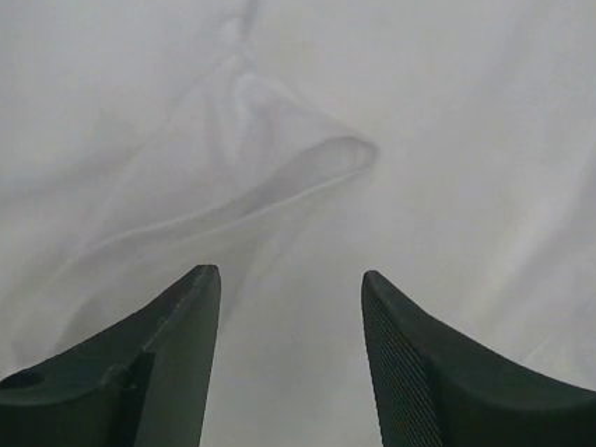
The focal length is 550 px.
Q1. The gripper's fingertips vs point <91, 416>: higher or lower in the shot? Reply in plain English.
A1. In the shot, the gripper's fingertips appear higher than point <91, 416>.

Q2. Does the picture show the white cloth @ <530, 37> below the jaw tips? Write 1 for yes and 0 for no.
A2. 0.

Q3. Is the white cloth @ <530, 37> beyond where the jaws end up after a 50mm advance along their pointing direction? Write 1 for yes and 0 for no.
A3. 1

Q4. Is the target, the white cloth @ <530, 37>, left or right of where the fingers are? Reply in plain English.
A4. Looks like right.

